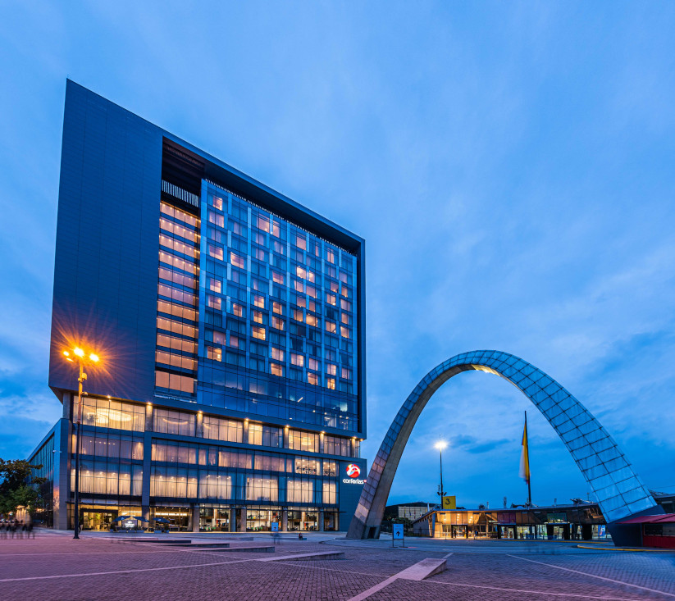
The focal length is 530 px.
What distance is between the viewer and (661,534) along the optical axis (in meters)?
32.6

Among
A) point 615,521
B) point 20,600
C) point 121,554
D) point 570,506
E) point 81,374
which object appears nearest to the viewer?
point 20,600

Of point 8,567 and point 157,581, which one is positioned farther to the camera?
point 8,567

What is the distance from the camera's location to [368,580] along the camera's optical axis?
15.2 metres

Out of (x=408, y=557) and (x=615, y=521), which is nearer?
(x=408, y=557)

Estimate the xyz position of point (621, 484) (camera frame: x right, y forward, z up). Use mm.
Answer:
(18421, 34688, -11926)

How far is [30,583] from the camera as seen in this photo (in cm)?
1278

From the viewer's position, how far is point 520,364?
1665 inches

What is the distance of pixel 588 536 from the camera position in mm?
56156

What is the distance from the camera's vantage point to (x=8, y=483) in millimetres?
78938

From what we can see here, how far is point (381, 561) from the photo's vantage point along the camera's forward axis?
23.0m

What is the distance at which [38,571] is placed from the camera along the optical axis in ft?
51.2

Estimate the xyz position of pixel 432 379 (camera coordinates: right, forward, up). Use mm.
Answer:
(8363, 46969, -6921)

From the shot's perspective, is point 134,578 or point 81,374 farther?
point 81,374

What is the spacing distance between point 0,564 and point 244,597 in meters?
11.1

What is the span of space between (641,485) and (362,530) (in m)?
23.3

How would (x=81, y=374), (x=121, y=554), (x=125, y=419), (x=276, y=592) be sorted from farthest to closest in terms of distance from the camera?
1. (x=125, y=419)
2. (x=81, y=374)
3. (x=121, y=554)
4. (x=276, y=592)

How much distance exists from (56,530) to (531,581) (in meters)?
65.5

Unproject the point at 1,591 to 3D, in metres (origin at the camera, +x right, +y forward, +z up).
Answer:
(-7.24, 11.51, -6.27)

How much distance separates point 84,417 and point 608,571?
69768 millimetres

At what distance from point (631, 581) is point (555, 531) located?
60.7m

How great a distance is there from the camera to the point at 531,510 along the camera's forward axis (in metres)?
61.9

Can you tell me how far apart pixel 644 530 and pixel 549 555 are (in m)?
10.4
